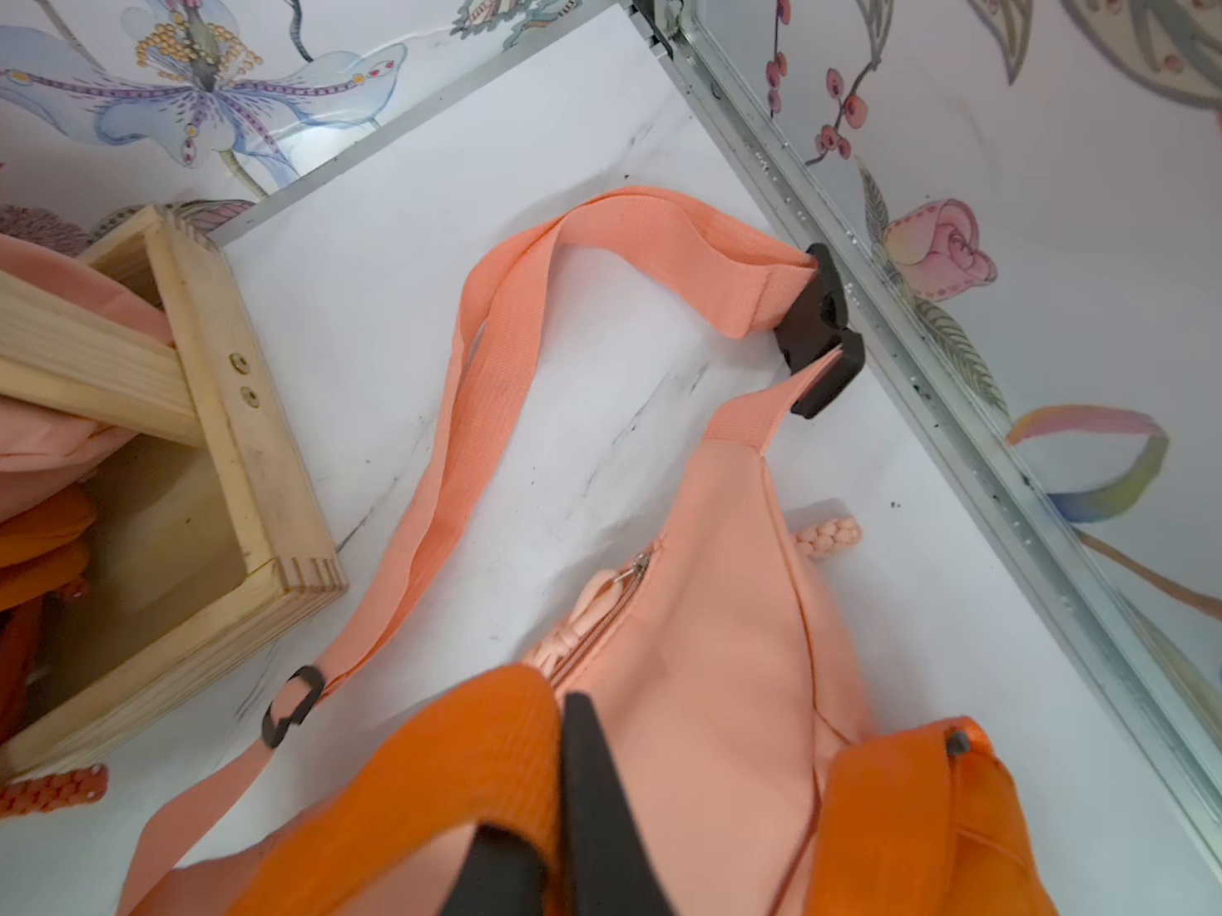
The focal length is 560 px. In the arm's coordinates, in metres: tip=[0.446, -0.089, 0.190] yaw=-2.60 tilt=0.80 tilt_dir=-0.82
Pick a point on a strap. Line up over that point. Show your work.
Strap: at (739, 274)
Where the gripper would land: (555, 731)
Offset right in the picture ≈ 0.056 m
Offset up in the picture ≈ 0.153 m
Picture right, in the arm's axes = (cos(yaw), sin(yaw)) = (cos(-2.60), sin(-2.60)) = (-0.857, -0.516)
Picture up, in the arm's axes = (-sin(yaw), cos(yaw)) = (0.516, -0.857)
Move = offset right × picture right + offset up × picture up = 0.056 × (-0.857, -0.516) + 0.153 × (0.516, -0.857) = (0.031, -0.160) m
Target = tip + move = (0.446, -0.089) + (0.031, -0.160) = (0.477, -0.249) m
Distance to move = √(0.031² + (-0.160)²) = 0.163 m
Already lined up (within 0.02 m)? 0.163 ≥ 0.02, so no
